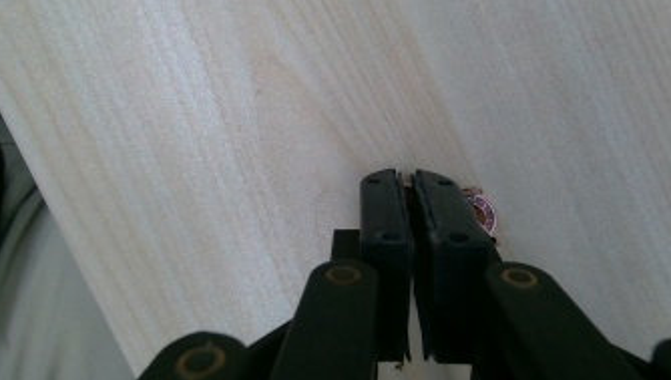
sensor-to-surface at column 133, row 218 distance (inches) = 4.7
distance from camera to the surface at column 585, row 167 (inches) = 4.2
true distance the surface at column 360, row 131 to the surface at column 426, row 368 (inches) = 2.4
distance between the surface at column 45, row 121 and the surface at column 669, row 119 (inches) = 6.3
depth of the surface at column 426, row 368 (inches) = 4.1
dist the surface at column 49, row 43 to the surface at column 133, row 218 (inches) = 2.0
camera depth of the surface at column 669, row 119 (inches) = 4.0
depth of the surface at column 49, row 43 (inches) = 4.6
